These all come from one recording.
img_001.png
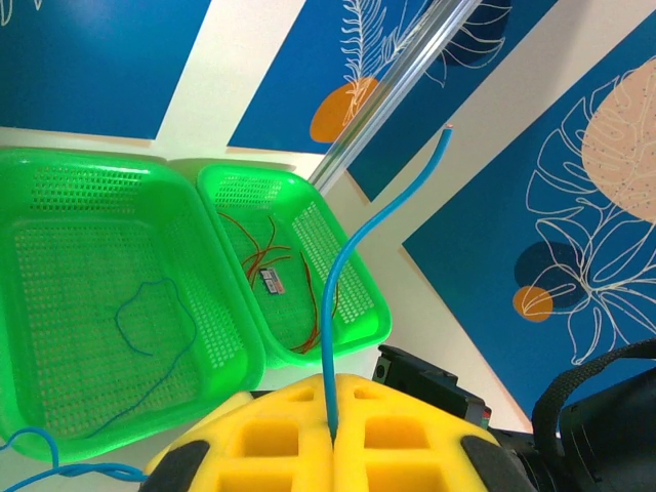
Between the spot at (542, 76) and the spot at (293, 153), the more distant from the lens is the spot at (293, 153).
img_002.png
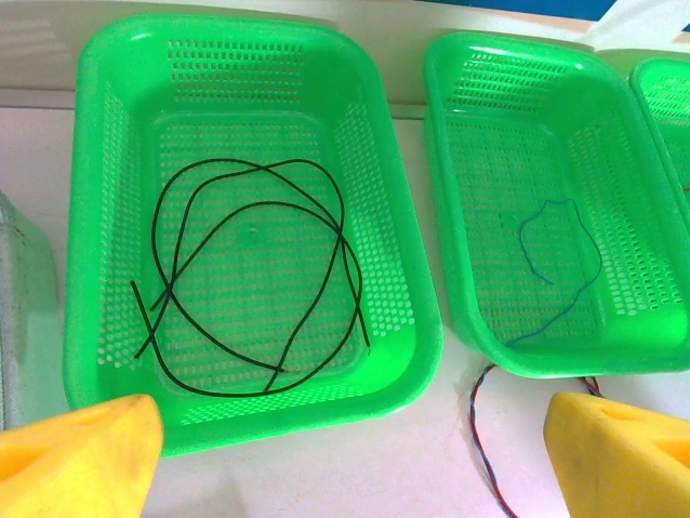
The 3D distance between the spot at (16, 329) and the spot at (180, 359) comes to 12.2cm.
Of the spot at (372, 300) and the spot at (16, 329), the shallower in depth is the spot at (16, 329).
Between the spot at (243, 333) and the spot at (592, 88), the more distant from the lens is the spot at (592, 88).
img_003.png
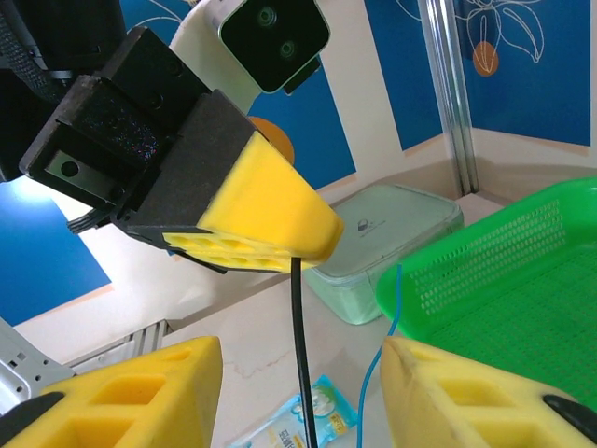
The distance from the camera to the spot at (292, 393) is 49.1cm.
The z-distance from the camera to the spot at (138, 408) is 6.0cm.
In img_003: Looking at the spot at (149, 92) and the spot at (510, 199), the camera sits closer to the spot at (149, 92).
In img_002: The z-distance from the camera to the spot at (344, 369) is 39.9cm.
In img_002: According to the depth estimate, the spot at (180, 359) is 37.1cm from the camera.
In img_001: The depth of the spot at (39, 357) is 44.4cm.
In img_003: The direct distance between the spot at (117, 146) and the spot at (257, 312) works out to 58.2cm.
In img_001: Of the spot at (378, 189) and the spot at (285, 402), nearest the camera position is the spot at (285, 402).
